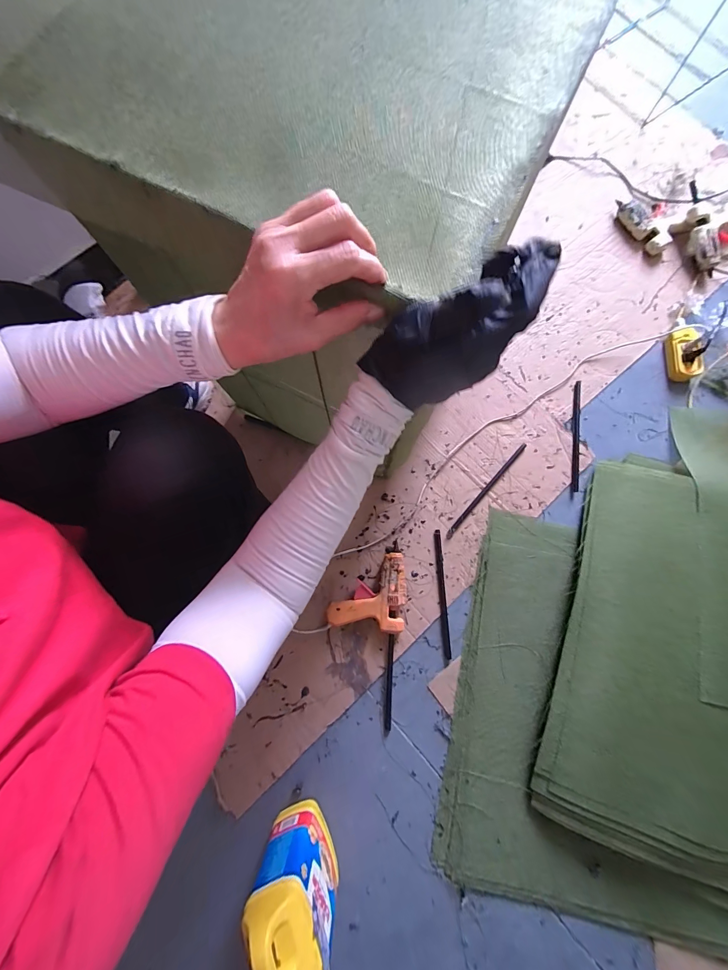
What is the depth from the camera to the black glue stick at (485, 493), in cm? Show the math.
Edges: (525, 444), (446, 537)
Real size across the view ≈ 27.5 cm
Size in the image = √((525 - 446)² + (537 - 444)²) = 122 px
Focal length ≈ 350 px
Distance = focal length × real size / size in the image = 350 × 27.5 / 122 = 78.9 cm
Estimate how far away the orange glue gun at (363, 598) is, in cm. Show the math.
Edges: (393, 546), (393, 636)
Real size across the view ≈ 18.8 cm
Size in the image = 636 - 546 = 90 px
Distance = focal length × real size / size in the image = 350 × 18.8 / 90 = 73.1 cm
